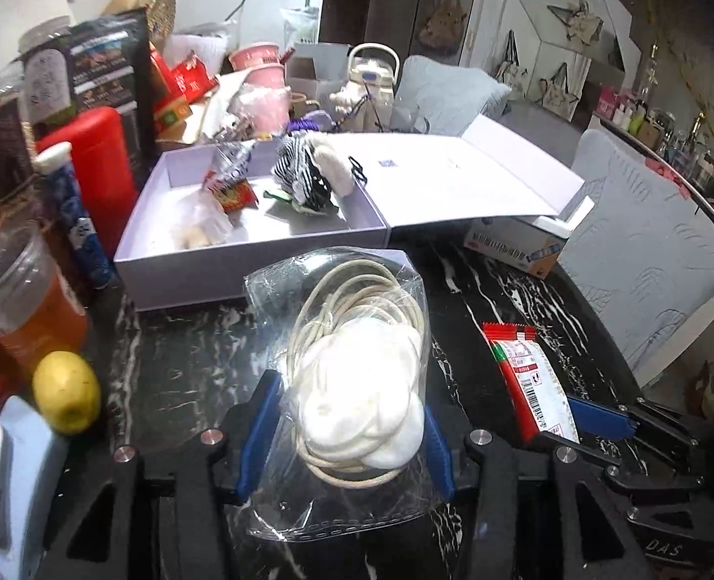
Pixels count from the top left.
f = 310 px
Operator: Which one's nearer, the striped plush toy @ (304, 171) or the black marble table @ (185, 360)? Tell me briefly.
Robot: The black marble table.
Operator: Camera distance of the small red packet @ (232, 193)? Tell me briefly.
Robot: It's roughly 309mm from the lens.
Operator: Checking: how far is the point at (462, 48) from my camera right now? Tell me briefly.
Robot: It's about 1452mm away.
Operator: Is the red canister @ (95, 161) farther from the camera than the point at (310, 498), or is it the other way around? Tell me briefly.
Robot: I'd go with the red canister @ (95, 161).
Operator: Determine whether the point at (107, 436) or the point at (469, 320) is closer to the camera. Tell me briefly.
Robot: It looks like the point at (107, 436) is nearer.
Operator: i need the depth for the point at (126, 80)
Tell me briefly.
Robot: About 219mm from the camera.
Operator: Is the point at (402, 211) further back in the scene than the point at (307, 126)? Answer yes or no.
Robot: No.
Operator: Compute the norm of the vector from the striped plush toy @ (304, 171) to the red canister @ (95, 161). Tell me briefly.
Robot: Around 204mm.
